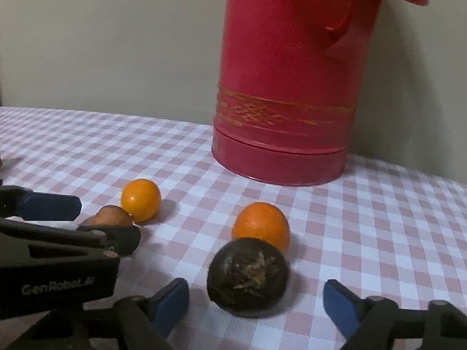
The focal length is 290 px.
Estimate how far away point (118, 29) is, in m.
0.369
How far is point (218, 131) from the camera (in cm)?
28.6
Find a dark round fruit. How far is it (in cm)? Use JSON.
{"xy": [248, 274], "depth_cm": 14.0}
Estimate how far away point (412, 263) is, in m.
0.205
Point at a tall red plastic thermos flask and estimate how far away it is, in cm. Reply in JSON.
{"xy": [302, 8], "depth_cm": 18.7}
